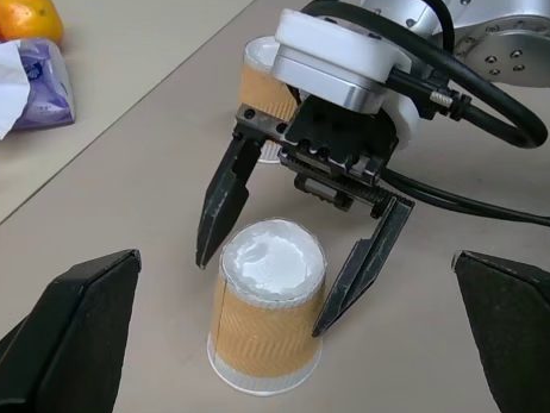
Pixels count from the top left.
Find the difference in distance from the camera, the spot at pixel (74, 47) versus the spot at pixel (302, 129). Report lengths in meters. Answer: Roughly 0.277 m.
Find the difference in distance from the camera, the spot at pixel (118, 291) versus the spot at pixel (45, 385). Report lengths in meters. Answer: Roughly 0.029 m.
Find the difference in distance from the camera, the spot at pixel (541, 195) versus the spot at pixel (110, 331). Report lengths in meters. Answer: Roughly 0.314 m.
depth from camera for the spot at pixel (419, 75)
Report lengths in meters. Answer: Around 0.205 m.
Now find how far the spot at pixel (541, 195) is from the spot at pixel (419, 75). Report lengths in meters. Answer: I'd say 0.251 m.
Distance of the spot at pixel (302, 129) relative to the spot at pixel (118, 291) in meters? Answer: Close to 0.168 m.
